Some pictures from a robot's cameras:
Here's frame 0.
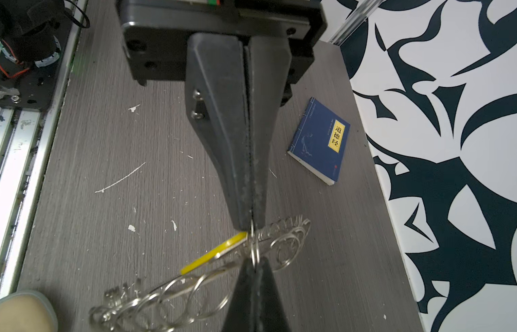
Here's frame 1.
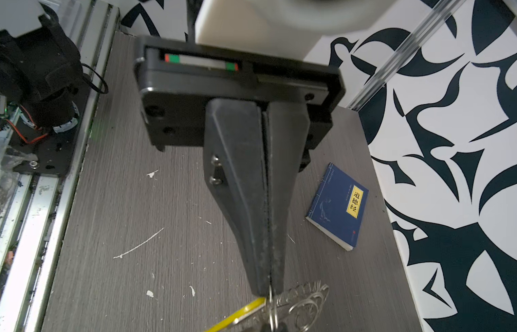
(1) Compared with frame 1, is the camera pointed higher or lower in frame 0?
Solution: lower
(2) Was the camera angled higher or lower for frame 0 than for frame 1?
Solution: lower
